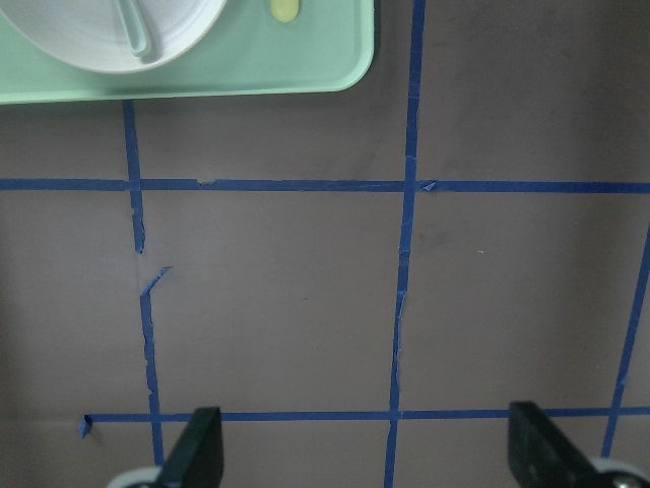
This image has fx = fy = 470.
Operator: Is the plate at x=82, y=33 inside 20 cm of the manipulator's finger tips? True or false?
Robot: false
